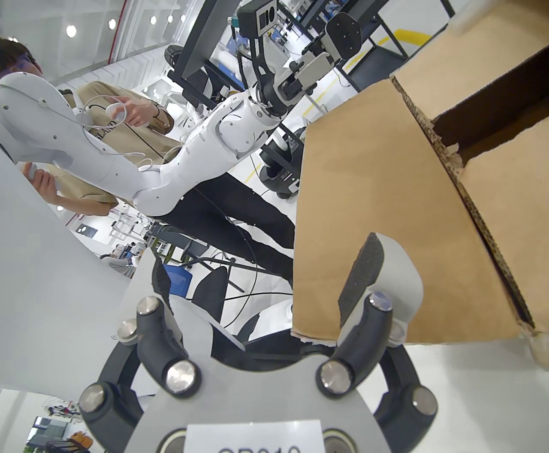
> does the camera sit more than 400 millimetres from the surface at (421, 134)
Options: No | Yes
No
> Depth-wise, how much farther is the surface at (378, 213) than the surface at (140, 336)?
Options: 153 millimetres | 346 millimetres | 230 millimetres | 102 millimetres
102 millimetres
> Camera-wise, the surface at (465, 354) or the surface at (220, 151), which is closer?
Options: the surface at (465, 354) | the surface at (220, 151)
the surface at (465, 354)
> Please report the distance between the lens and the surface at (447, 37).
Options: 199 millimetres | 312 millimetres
199 millimetres
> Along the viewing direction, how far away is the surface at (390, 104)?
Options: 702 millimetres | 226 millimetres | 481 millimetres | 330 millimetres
226 millimetres
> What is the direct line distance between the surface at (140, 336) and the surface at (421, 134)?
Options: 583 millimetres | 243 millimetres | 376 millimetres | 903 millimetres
243 millimetres
